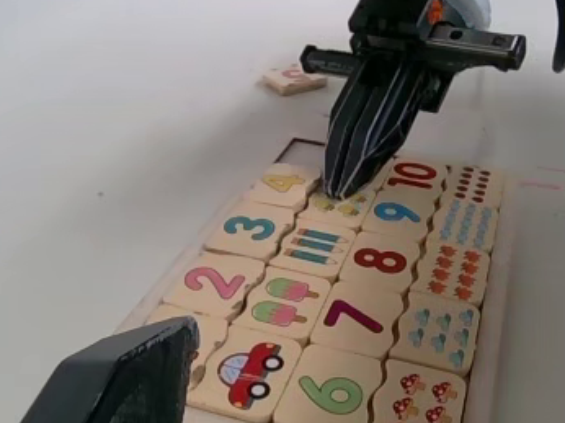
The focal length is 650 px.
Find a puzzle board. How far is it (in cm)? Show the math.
Location: (348, 358)
Endpoints: (152, 289), (499, 342)
Size in pixels = √((499 − 152)² + (342 − 289)²) = 351 px
Actual size ≈ 13.0 cm
Distance = focal length × actual size / size in pixels = 650 × 13.0 / 351 = 24.1 cm
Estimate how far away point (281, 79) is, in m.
0.407
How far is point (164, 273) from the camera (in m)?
0.250
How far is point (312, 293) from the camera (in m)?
0.246
